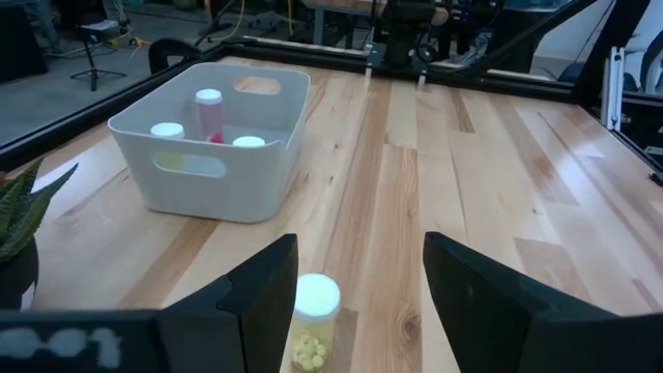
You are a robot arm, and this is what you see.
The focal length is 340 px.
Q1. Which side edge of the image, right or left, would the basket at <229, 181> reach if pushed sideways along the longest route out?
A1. right

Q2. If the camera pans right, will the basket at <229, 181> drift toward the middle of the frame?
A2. no

